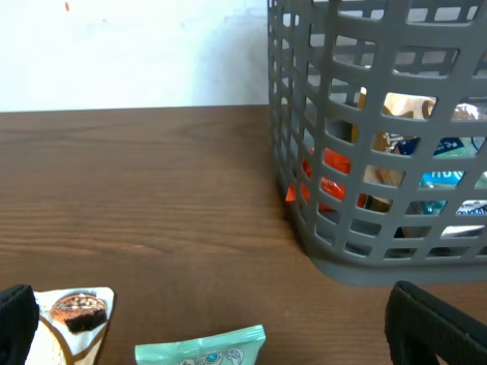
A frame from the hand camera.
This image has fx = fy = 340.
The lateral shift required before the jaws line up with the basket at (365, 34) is 82 millimetres right.
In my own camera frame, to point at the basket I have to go up.
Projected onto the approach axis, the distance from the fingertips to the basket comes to 104 millimetres.
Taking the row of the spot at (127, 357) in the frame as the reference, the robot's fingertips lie above it.
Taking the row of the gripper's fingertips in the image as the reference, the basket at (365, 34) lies above it.
